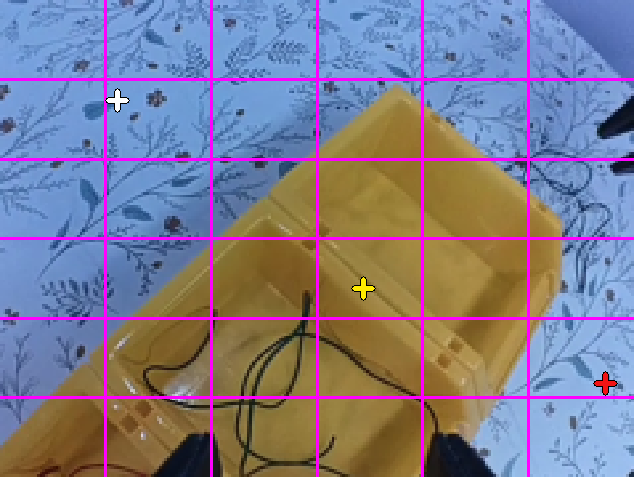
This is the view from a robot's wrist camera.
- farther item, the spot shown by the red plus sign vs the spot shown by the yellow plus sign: The spot shown by the red plus sign.
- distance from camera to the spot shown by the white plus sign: 33 centimeters.
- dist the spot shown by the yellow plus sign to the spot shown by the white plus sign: 25 centimeters.
